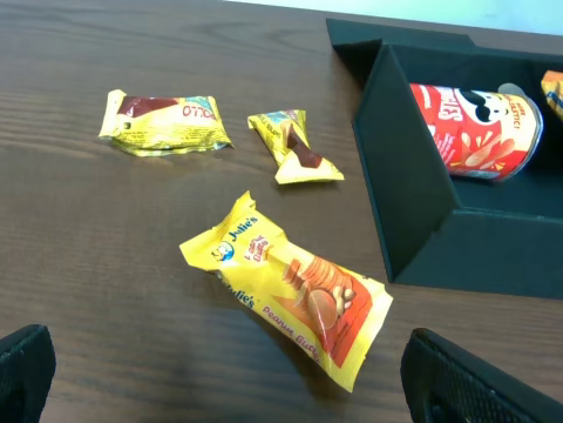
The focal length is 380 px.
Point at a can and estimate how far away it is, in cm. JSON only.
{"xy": [485, 125], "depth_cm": 27.1}
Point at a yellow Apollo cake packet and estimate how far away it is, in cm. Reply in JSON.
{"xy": [154, 125], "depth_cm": 29.9}
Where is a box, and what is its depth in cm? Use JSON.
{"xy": [479, 235], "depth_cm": 20.5}
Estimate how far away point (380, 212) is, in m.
0.285
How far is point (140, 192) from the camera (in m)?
0.290
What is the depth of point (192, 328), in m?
0.224
